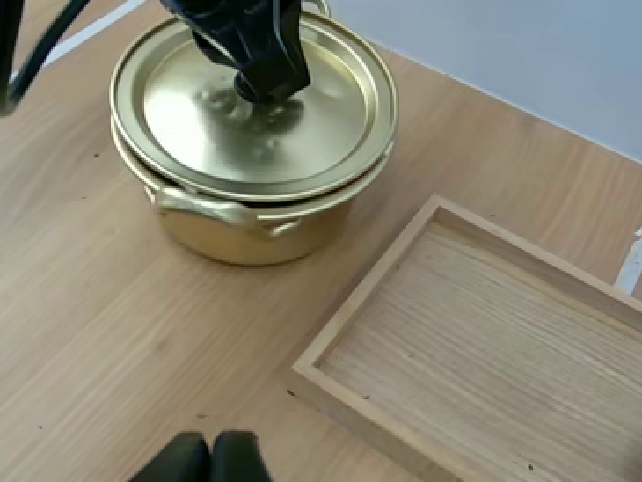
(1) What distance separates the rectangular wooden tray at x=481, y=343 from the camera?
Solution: roughly 15.5 in
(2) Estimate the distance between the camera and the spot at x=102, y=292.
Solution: roughly 15.7 in
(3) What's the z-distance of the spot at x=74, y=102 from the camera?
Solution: roughly 19.9 in
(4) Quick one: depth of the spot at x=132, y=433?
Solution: roughly 13.6 in
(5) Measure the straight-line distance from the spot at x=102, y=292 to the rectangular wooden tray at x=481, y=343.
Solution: roughly 8.8 in
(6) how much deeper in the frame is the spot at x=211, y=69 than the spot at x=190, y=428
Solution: roughly 2.7 in
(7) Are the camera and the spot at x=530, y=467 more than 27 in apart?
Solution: no
